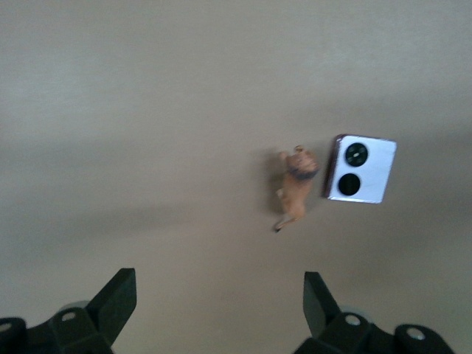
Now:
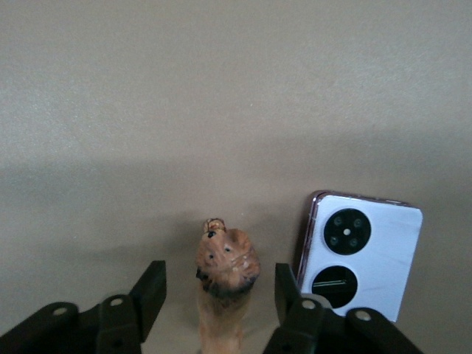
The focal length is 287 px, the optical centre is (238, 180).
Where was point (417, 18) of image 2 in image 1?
[397, 36]
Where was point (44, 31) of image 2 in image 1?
[196, 51]
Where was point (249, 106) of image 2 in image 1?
[304, 89]
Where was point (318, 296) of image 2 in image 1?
[341, 189]
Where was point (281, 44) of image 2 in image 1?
[322, 54]
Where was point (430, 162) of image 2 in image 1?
[402, 116]
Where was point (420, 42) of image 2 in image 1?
[398, 49]
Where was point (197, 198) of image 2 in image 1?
[275, 140]
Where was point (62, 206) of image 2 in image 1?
[202, 147]
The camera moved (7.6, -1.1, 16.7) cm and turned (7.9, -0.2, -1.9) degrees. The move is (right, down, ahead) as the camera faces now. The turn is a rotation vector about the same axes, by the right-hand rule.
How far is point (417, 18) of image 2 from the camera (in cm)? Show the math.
Match in image 1: (397, 36)
Lens distortion: small
With the camera's turn undone = (397, 36) rotated by (-7.9, 0.2, 1.9) degrees = (393, 87)
Shift in y = 87 - 18 = 69 px
Pixels from centre = 87 - 180 = -93 px
Depth = (focal length × move down - pixels from centre × move ahead) / shift = (287 × (-1.1) - (-93) × 16.7) / 69 = (-315.7 - (-1553.1)) / 69 = 1237.4 / 69 = 17.9 cm
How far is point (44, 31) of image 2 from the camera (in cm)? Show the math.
Match in image 1: (196, 51)
Lens distortion: small
With the camera's turn undone = (196, 51) rotated by (-7.9, 0.2, 1.9) degrees = (203, 95)
Shift in x = 203 - 44 = 159 px
Pixels from centre = 203 - 238 = -35 px
Depth = (focal length × move right - pixels from centre × move ahead) / shift = (287 × 7.6 - (-35) × 16.7) / 159 = (2181.2 - (-584.5)) / 159 = 2765.7 / 159 = 17.4 cm
